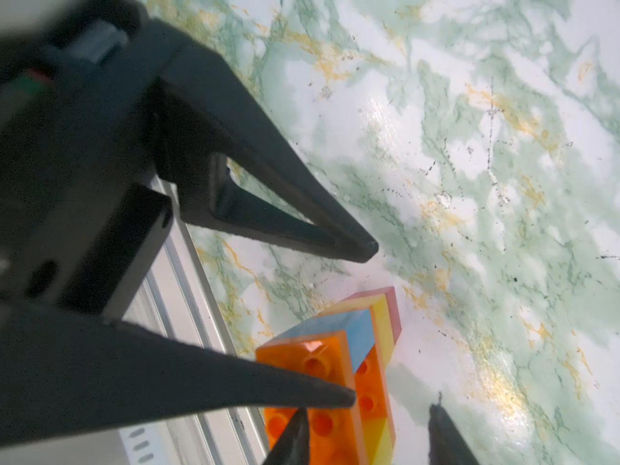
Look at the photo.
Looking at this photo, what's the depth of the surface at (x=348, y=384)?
The depth is 10.1 centimeters.
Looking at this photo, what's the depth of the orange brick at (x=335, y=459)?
The depth is 9.8 centimeters.
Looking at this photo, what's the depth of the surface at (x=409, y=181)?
The depth is 22.6 centimeters.
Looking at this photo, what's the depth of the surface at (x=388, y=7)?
The depth is 23.9 centimeters.
